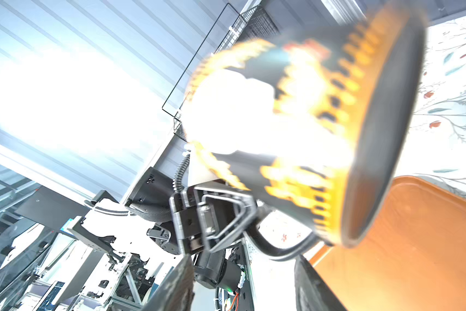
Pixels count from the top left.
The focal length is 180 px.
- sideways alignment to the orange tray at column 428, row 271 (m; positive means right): 0.224
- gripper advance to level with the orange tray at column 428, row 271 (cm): 7.6
